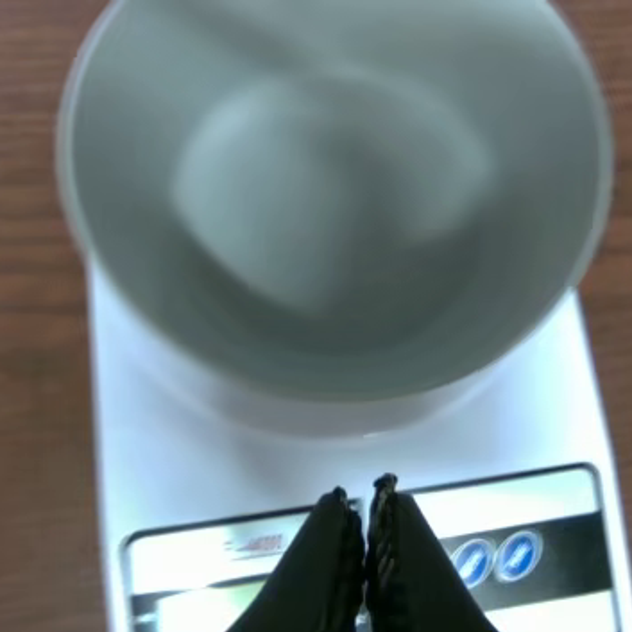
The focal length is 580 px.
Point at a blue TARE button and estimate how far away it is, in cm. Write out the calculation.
Pixel: (520, 552)
Edges: (497, 577), (537, 537)
Apparent size = √((537 - 497)² + (577 - 537)²) = 57 px
True size ≈ 1.7 cm
Distance from the camera = focal length × true size / apparent size = 580 × 1.7 / 57 = 17.3 cm
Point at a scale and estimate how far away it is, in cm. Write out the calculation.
Pixel: (222, 457)
Edges: (97, 455), (611, 455)
Apparent size = 611 - 97 = 514 px
True size ≈ 15.3 cm
Distance from the camera = focal length × true size / apparent size = 580 × 15.3 / 514 = 17.3 cm
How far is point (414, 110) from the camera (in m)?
0.174
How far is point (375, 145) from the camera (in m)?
0.174
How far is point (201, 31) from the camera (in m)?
0.147
